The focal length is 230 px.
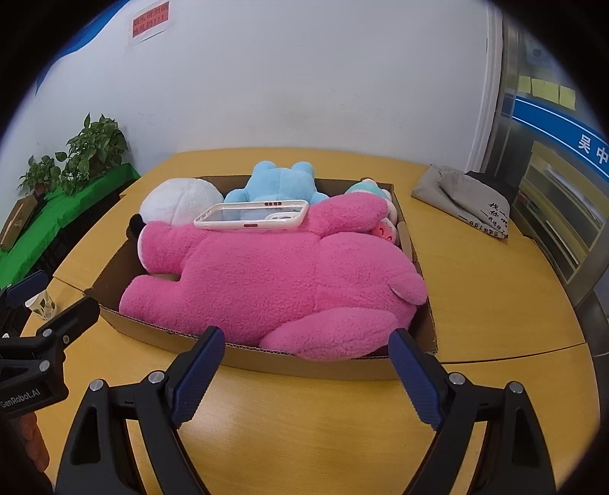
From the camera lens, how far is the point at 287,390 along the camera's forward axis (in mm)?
245

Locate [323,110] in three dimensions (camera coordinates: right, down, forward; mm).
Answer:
(66, -560, 745)

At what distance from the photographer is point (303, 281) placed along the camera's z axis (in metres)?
0.22

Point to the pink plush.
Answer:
(274, 282)

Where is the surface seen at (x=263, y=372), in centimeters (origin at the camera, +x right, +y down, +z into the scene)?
(-5.0, 13.5, 26.0)

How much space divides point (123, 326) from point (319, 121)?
873mm

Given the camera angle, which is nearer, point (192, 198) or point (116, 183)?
point (192, 198)

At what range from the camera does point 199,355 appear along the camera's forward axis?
84 millimetres

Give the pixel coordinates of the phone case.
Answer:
(251, 215)

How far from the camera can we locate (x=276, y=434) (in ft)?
0.67

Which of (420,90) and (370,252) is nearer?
(370,252)

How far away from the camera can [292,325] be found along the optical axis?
0.20m

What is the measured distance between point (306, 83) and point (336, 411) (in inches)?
36.61

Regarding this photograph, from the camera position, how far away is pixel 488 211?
498 mm

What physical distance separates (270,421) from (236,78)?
1.02 meters

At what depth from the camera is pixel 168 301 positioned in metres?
0.23

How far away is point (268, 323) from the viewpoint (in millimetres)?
217

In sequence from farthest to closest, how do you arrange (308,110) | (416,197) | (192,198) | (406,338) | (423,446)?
1. (308,110)
2. (416,197)
3. (192,198)
4. (423,446)
5. (406,338)

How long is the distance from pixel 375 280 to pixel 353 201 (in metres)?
0.11
